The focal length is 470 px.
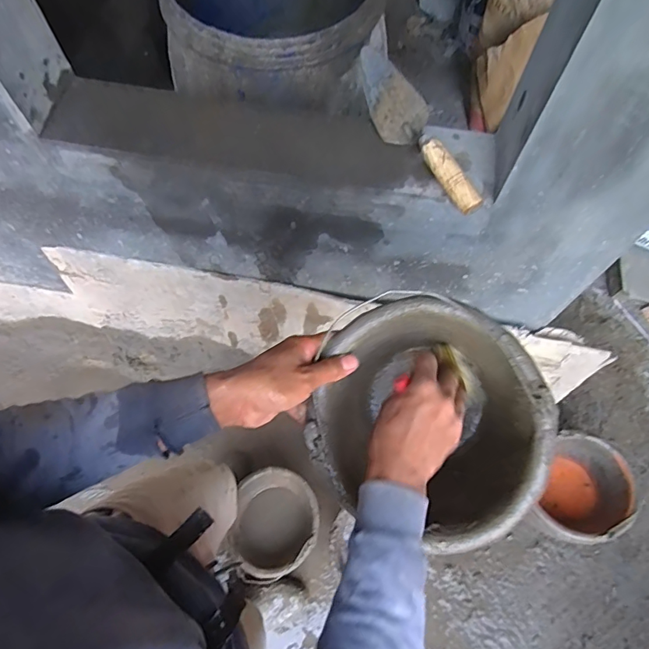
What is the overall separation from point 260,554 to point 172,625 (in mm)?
1070

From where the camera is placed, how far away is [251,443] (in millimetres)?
1506

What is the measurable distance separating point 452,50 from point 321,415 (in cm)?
253.5

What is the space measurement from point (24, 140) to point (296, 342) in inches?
23.57

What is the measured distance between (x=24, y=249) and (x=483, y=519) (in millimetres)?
1113

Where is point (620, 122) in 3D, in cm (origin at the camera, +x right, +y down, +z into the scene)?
(33.6, -22.9, 53.0)

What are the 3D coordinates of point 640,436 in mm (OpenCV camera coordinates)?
(978, 347, 1444)

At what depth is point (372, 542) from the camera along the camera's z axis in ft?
1.28

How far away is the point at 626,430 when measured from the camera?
1454mm

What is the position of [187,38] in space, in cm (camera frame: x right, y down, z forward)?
(-25.0, -52.2, 85.1)

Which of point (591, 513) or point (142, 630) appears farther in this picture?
point (591, 513)

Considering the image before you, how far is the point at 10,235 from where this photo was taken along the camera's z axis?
102.5 centimetres

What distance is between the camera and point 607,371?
151.2 centimetres

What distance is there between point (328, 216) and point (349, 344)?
337mm

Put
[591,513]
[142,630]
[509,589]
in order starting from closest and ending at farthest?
1. [142,630]
2. [591,513]
3. [509,589]

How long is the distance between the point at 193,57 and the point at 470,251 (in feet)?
2.05

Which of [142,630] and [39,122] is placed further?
[39,122]

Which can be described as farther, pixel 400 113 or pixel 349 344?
pixel 400 113

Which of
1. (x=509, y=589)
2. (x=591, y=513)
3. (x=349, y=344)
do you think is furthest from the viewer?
(x=509, y=589)

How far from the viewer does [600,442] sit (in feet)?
3.81

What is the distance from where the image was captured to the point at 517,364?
0.46 m

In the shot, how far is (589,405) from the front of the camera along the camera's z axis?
1496 millimetres

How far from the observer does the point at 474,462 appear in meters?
0.57
